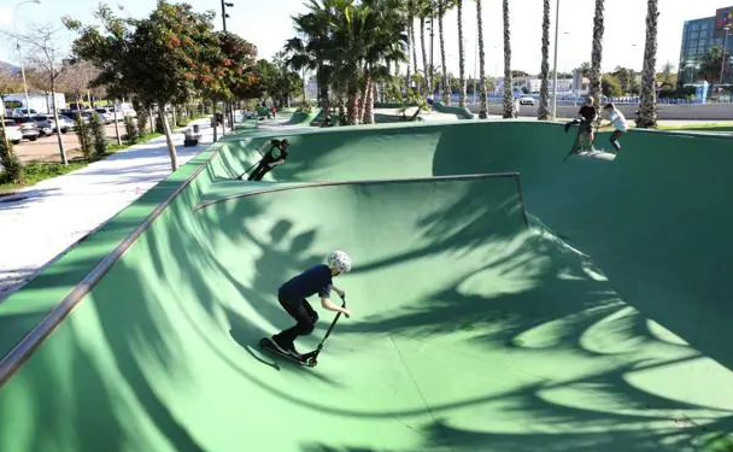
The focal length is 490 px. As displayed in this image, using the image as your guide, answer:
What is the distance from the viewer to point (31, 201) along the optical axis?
14.4 metres

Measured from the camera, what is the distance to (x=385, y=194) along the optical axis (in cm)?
903

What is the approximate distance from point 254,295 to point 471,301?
327 centimetres

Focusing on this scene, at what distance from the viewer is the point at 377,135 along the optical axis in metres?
14.3

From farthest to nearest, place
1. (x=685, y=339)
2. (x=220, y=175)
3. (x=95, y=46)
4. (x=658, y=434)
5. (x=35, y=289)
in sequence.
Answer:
1. (x=95, y=46)
2. (x=220, y=175)
3. (x=685, y=339)
4. (x=658, y=434)
5. (x=35, y=289)

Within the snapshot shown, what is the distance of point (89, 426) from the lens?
2.50m

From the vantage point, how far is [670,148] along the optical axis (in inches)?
346

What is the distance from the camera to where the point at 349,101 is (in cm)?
2348

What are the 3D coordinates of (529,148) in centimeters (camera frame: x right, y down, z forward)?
(466, -220, 1398)

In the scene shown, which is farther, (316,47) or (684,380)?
(316,47)

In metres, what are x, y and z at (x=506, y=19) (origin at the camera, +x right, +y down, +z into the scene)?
(7.85, -11.52, 27.33)

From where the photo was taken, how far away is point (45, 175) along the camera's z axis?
19.4m

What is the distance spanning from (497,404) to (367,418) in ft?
4.67

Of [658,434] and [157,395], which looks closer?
[157,395]

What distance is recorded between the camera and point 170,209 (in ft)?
17.7

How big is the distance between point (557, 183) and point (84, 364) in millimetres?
11710

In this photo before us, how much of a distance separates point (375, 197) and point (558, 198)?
5.24m

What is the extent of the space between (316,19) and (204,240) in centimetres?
1952

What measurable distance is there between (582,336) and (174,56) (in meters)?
12.5

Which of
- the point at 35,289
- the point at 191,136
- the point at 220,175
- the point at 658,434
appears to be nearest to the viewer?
the point at 35,289

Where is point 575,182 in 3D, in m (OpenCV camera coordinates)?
(4.99, -1.04, 11.68)

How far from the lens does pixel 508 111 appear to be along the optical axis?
29813 mm

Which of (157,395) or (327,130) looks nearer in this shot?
(157,395)
